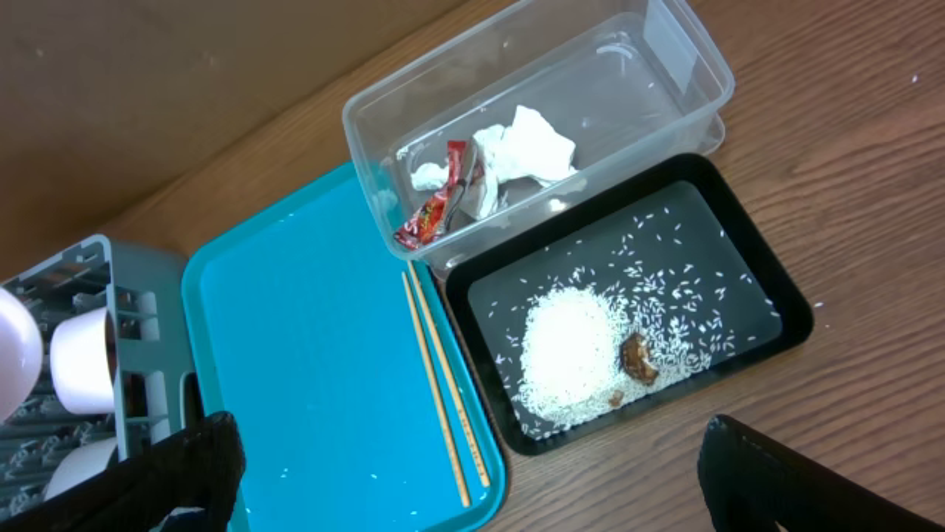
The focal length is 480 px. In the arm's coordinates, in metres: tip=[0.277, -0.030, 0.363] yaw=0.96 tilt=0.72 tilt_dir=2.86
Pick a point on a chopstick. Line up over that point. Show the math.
Chopstick: at (418, 327)
Spot straight below the gripper: (578, 398)
Gap right in the image ≈ -0.160 m
Gap up in the image ≈ 0.068 m
Image right, in the arm's axes = (cos(yaw), sin(yaw)) = (cos(0.96), sin(0.96)) = (0.574, 0.819)
Image up, in the arm's axes = (-sin(yaw), cos(yaw)) = (-0.819, 0.574)
Move = gap right × image right + gap up × image up = -0.160 × (0.574, 0.819) + 0.068 × (-0.819, 0.574) = (-0.148, -0.092) m
New position = tip + move = (0.277, -0.030) + (-0.148, -0.092) = (0.129, -0.122) m
Distance to move = √((-0.148)² + (-0.092)²) = 0.174 m
Already lined up (within 0.02 m)? 0.174 ≥ 0.02, so no
